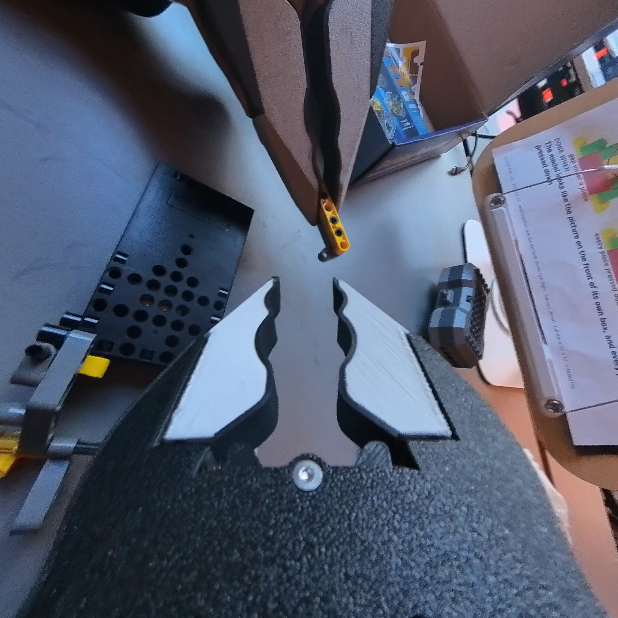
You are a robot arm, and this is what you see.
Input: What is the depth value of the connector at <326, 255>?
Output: 16.3 cm
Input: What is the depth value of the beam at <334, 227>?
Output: 15.5 cm
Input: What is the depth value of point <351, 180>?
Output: 24.8 cm
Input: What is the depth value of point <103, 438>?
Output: 12.5 cm
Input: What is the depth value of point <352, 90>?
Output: 13.3 cm
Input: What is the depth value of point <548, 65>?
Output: 26.5 cm
